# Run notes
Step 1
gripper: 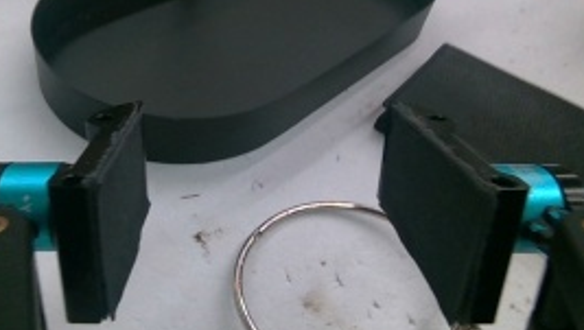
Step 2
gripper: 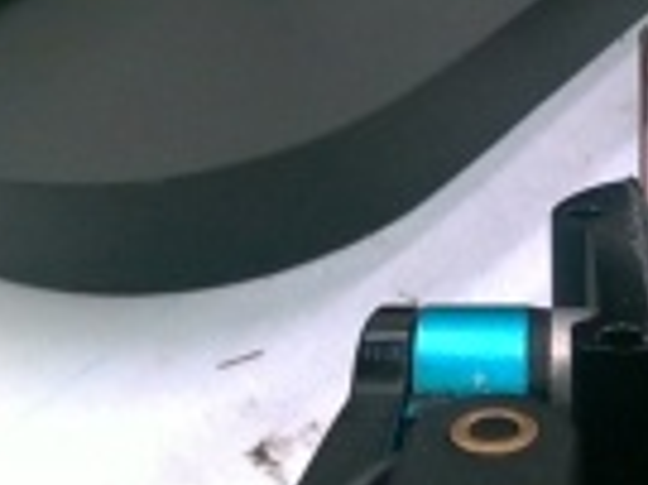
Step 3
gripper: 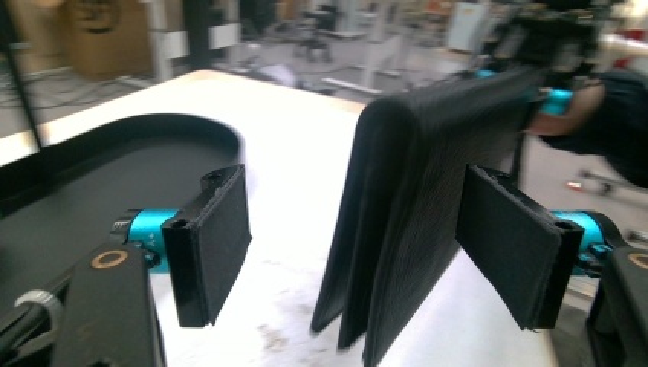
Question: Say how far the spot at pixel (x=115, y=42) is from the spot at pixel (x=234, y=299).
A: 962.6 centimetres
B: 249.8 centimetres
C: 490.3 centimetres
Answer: B

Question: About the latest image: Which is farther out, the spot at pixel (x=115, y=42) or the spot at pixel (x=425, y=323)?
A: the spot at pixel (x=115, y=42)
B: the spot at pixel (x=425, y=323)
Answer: A

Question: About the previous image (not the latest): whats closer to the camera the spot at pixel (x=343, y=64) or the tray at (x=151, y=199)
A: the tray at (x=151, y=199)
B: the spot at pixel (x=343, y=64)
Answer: A

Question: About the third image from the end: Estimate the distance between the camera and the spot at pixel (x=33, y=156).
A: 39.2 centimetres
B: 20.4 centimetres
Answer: B

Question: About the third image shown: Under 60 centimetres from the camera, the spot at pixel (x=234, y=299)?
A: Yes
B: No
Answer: A

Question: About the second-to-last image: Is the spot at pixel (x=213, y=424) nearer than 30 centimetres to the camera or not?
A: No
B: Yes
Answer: B

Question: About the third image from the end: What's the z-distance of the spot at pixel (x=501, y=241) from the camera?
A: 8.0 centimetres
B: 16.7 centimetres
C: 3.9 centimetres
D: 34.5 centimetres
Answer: A

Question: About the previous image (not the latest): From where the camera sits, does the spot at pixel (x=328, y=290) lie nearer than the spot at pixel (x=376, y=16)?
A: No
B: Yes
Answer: B

